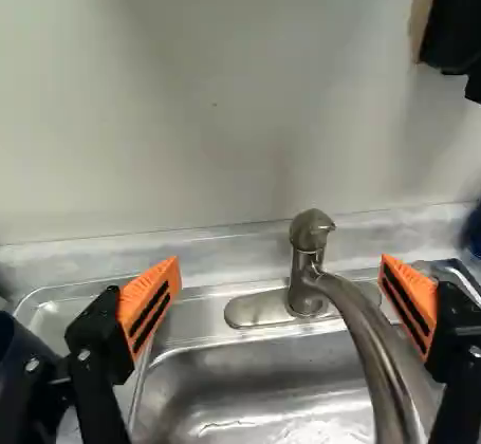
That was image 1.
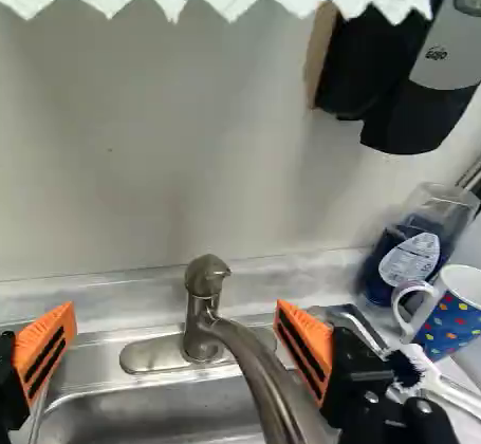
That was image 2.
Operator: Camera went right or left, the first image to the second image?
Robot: right
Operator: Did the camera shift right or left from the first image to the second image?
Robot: right
